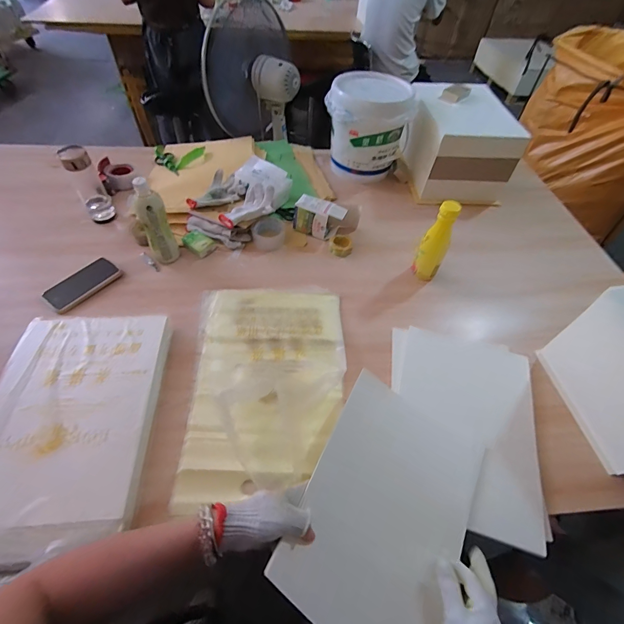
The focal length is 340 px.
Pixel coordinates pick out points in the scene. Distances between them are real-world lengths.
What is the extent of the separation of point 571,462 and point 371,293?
499mm

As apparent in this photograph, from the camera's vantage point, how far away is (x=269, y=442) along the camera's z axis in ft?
1.923

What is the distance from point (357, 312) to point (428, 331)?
0.553 feet

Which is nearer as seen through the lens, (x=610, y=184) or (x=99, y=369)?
(x=99, y=369)

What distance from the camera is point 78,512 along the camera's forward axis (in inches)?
20.09

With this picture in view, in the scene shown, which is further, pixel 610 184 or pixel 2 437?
pixel 610 184

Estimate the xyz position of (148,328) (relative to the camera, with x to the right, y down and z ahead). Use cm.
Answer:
(-33.6, 3.4, 69.2)

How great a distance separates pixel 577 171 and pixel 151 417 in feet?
6.597

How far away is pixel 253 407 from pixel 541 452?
53.3 centimetres

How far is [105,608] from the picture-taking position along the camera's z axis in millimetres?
344

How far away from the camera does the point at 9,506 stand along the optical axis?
1.626ft

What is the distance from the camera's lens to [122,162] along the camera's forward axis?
41.25 inches

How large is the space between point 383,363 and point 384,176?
2.350ft

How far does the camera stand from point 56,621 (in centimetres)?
31.9

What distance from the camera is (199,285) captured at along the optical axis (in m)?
0.830

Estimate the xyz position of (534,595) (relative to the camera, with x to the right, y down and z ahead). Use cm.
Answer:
(51.8, 65.9, 78.6)

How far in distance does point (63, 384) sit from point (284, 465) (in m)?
0.427

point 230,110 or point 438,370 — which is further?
point 230,110

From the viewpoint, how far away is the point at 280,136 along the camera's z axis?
1260mm

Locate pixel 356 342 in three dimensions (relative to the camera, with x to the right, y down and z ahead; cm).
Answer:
(9.9, 6.8, 74.5)

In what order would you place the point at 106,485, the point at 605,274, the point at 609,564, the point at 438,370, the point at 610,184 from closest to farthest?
the point at 106,485, the point at 438,370, the point at 605,274, the point at 609,564, the point at 610,184

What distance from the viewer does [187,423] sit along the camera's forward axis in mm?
621

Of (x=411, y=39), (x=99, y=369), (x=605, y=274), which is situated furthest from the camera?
(x=411, y=39)
